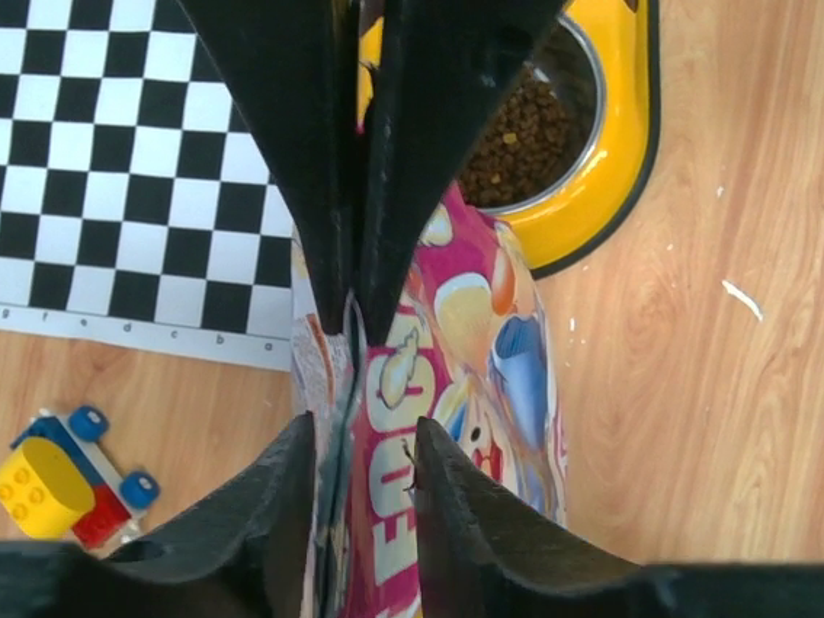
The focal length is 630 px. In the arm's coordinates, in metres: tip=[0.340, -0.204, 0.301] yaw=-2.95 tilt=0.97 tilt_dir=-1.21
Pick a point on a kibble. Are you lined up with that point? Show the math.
Kibble: at (532, 141)
Where the gripper would land if it went straight down: (364, 428)
Offset right in the picture ≈ 0.045 m
Offset up in the picture ≈ 0.170 m
Picture right, in the arm's axes = (cos(yaw), sin(yaw)) = (cos(-2.95), sin(-2.95)) = (-0.982, -0.190)
Picture up, in the arm's axes = (-sin(yaw), cos(yaw)) = (0.190, -0.982)
Move = offset right · picture right + offset up · picture up = 0.045 · (-0.982, -0.190) + 0.170 · (0.190, -0.982) = (-0.012, -0.175) m
New position = tip + move = (0.340, -0.204) + (-0.012, -0.175) = (0.328, -0.379) m
Length of the move = √((-0.012)² + (-0.175)²) = 0.175 m
Lined up (within 0.02 m)? 0.175 ≥ 0.02, so no
